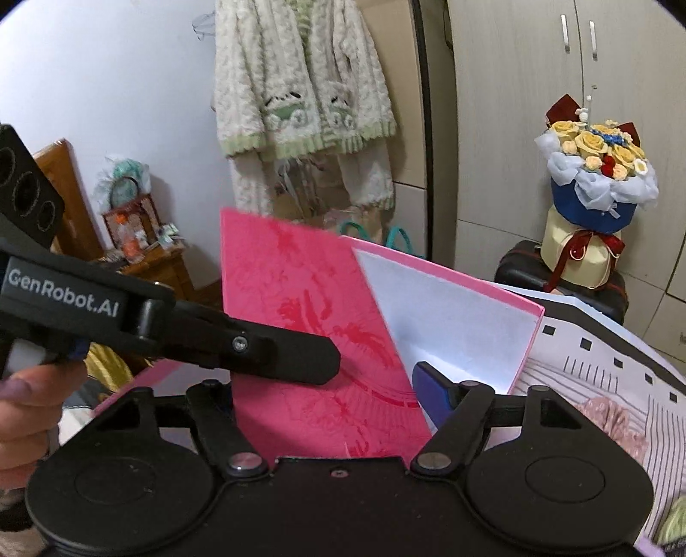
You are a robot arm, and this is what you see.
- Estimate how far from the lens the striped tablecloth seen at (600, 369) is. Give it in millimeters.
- roughly 272 millimeters
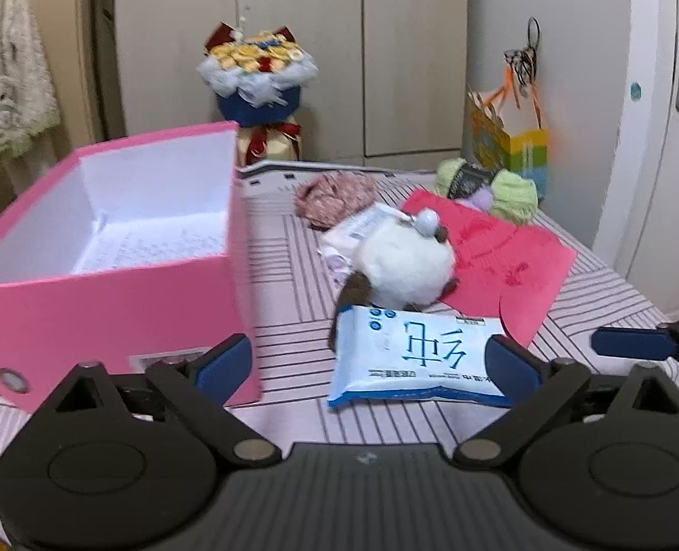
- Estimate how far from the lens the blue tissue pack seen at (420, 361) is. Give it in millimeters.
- roughly 229 millimeters
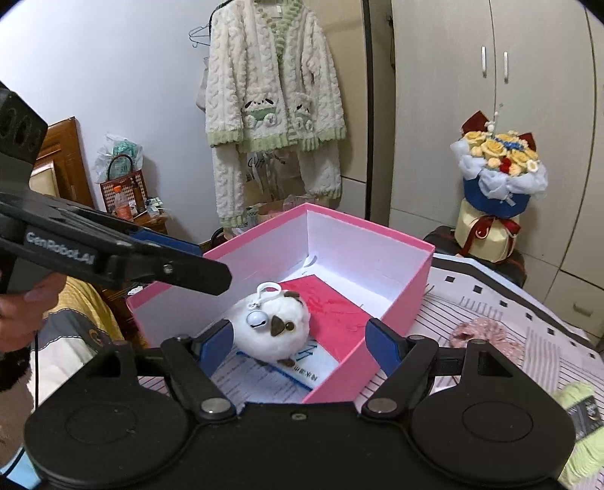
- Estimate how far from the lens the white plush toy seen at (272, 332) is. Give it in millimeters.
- roughly 259 millimeters
